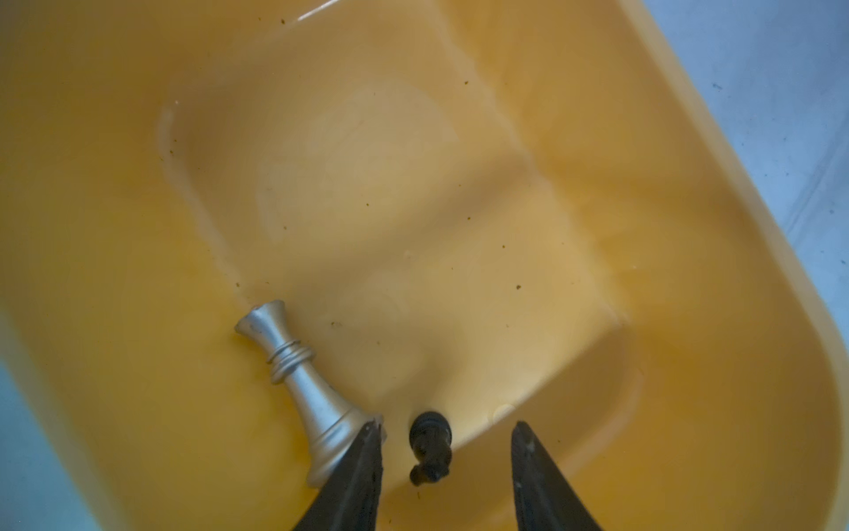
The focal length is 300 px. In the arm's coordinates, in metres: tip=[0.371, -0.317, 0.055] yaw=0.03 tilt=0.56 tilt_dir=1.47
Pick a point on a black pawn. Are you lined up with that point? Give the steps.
Black pawn: pixel (430, 448)
Going straight down, the gripper lands at: (430, 402)
Gap right in the picture: about -0.001 m
Gap up in the picture: about -0.011 m
Picture right, in the arm's axes = (cos(yaw), sin(yaw)) = (cos(0.03), sin(0.03)) = (1.000, 0.030)
Picture up, in the arm's axes = (-sin(yaw), cos(yaw)) = (-0.030, 1.000)
Move = gap right * picture right + gap up * picture up = -0.001 * (1.000, 0.030) + (-0.011) * (-0.030, 1.000) = (-0.001, -0.011) m
New position = tip + move = (0.371, -0.317) + (-0.001, -0.011) = (0.370, -0.328) m
Length of the move = sqrt((-0.001)^2 + (-0.011)^2) = 0.011 m
Lined up (within 0.02 m)? 0.011 < 0.02, so yes
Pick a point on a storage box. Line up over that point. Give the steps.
Storage box: pixel (504, 137)
Going straight down, the gripper lands at: (430, 402)
Gap right in the picture: about 0.032 m
Gap up in the picture: about 0.104 m
Picture right, in the arm's axes = (cos(yaw), sin(yaw)) = (cos(0.03), sin(0.03)) = (1.000, 0.030)
Picture up, in the arm's axes = (-sin(yaw), cos(yaw)) = (-0.030, 1.000)
Move = gap right * picture right + gap up * picture up = 0.032 * (1.000, 0.030) + 0.104 * (-0.030, 1.000) = (0.029, 0.105) m
New position = tip + move = (0.371, -0.317) + (0.029, 0.105) = (0.400, -0.212) m
Length of the move = sqrt(0.029^2 + 0.105^2) = 0.109 m
Already lined up (within 0.02 m)? 0.109 >= 0.02, so no
